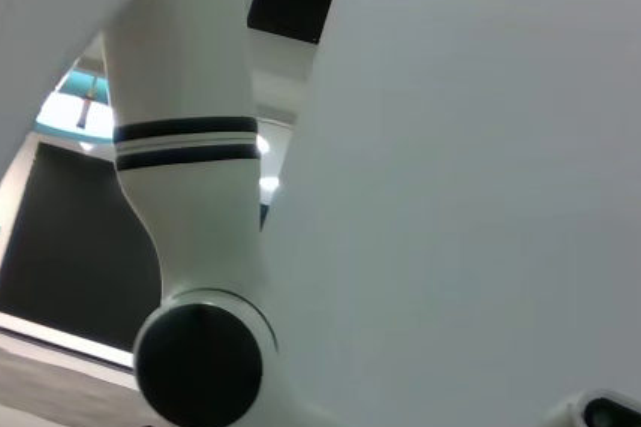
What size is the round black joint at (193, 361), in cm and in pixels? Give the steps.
Real size ≈ 5.2 cm
Edges: (155, 323), (245, 413)
Apparent size = √((245 - 155)² + (413 - 323)²) = 127 px
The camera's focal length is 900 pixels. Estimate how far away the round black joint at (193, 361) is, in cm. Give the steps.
Depth = focal length × real size / apparent size = 900 × 5.2 / 127 = 36.9 cm
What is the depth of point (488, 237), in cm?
70.0
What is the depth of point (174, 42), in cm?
37.2
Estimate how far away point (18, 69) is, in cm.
26.6
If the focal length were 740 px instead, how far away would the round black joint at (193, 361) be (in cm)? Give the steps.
Depth = focal length × real size / apparent size = 740 × 5.2 / 127 = 30.3 cm
